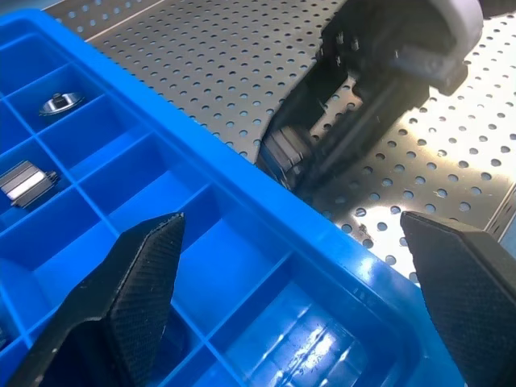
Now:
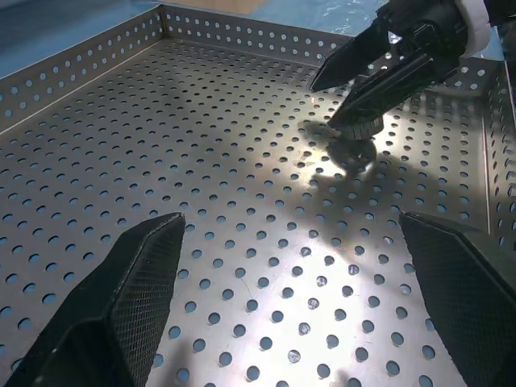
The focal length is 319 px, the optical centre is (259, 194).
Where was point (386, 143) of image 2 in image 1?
[492, 31]
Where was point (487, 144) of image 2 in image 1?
out of view
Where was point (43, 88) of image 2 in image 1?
out of view
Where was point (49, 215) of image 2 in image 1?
[207, 48]
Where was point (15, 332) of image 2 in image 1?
[188, 105]
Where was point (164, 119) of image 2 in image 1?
out of view
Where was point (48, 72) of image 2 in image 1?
out of view
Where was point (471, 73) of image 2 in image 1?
out of view
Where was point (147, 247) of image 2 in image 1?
on the gripper
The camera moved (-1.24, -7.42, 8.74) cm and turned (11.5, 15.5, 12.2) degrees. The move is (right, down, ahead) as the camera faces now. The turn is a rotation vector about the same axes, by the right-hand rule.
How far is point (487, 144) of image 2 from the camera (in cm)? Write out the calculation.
Same point in image 1: out of view, so can't triangulate
Depth ~ 26.6 cm
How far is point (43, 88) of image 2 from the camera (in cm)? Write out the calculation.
Same point in image 1: out of view, so can't triangulate
Depth ~ 30.5 cm
